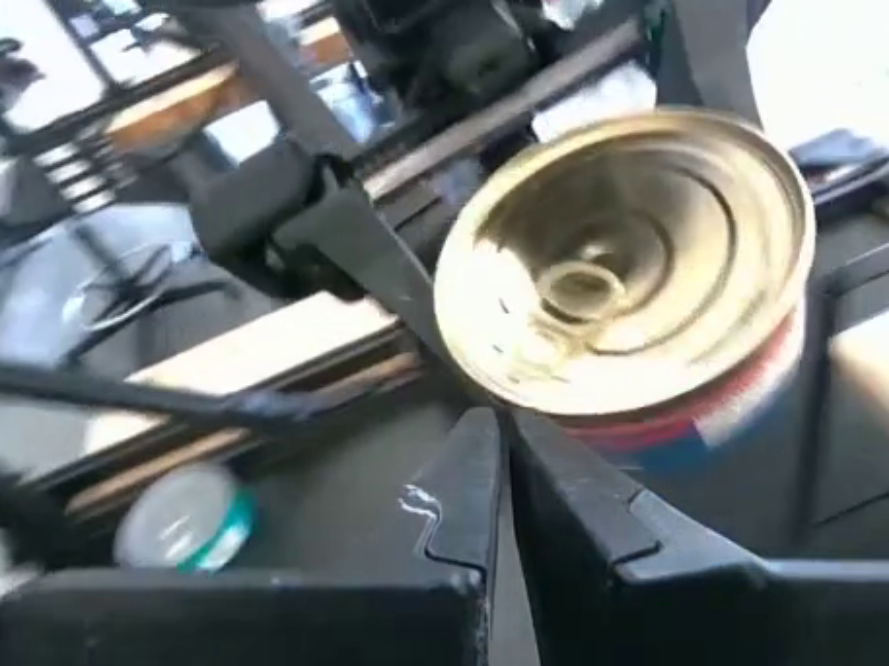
> To place the gold-lidded tin located at (623, 269) at the teal-labelled tin located at (187, 528), which direction across the image would it travel, left or right?
Left
> At a 0.2 m opening, is the gold-lidded tin located at (623, 269) too wide for the gripper fingers? (Y/N)
N
> Which vertical direction in the image is the teal-labelled tin located at (187, 528) from the gold-lidded tin located at (623, 269)? Answer up or down.
Down
> quick depth q: does the gold-lidded tin located at (623, 269) need to go farther from the cam or closer to the cam to get to the teal-labelled tin located at (187, 528)?
Farther
